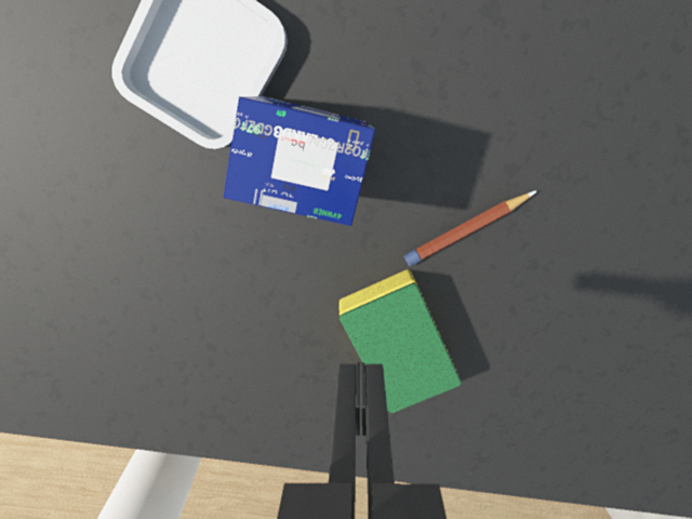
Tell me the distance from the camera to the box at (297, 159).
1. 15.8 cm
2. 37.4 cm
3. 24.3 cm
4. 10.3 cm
3
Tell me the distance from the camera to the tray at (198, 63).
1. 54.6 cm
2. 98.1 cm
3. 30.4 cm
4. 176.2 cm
3
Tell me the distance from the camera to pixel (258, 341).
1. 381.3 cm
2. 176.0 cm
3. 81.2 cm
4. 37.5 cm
4
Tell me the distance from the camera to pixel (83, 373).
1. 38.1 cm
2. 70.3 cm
1
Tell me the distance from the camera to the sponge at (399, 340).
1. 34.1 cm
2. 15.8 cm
1
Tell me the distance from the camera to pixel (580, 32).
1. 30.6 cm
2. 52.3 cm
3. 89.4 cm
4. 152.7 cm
1
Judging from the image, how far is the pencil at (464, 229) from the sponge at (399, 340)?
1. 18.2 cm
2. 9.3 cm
2
